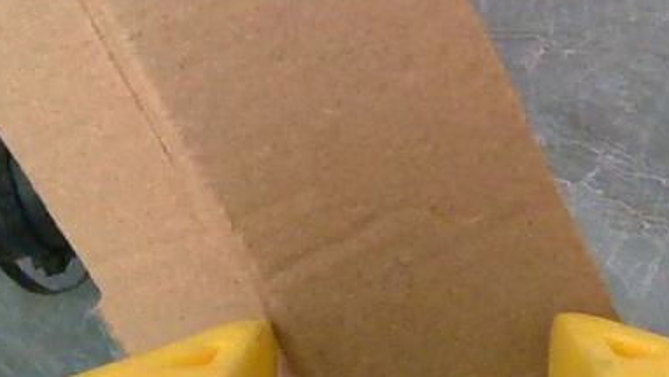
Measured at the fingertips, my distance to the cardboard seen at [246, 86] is four centimetres.
